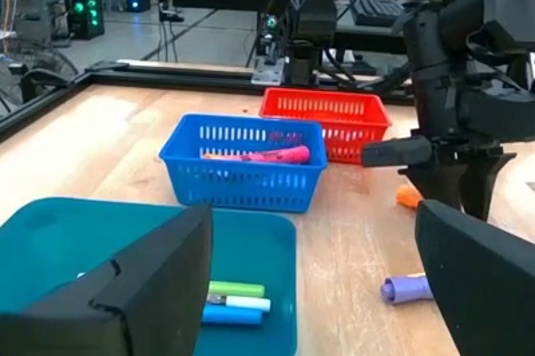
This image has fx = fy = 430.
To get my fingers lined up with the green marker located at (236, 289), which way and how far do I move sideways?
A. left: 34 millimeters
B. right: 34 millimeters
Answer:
A.
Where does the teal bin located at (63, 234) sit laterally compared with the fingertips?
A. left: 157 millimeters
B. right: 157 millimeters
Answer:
A.
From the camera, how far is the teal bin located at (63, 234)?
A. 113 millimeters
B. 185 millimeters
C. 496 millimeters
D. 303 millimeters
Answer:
D.
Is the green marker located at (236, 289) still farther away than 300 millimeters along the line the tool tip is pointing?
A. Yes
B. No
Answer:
B.
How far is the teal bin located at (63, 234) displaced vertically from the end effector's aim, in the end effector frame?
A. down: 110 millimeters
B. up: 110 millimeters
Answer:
A.
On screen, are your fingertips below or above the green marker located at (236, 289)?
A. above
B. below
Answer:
A.
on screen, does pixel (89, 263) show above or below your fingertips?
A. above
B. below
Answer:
B.
